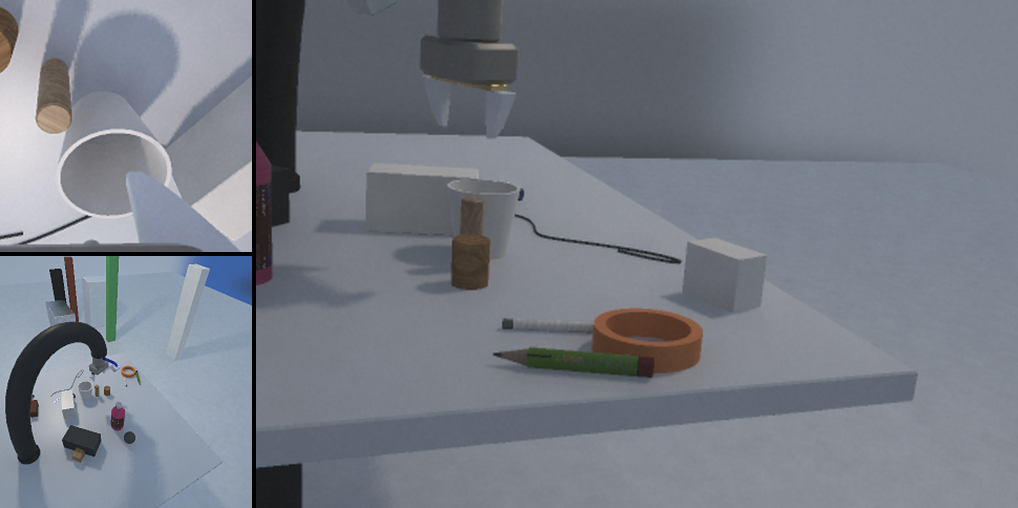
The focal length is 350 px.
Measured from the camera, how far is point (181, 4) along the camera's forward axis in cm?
27.4

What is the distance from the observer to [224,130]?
0.307 metres

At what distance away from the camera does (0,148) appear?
0.317 metres

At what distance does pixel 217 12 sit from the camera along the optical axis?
0.283m

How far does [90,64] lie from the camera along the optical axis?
0.287 m
